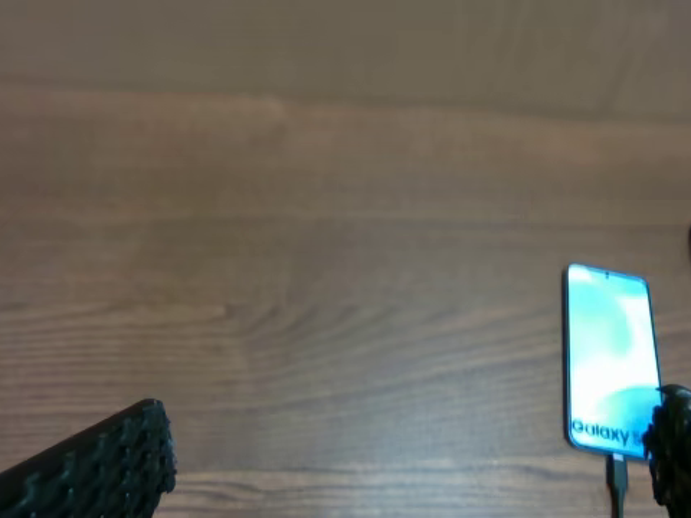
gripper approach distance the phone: 23.2 cm
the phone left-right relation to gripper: right
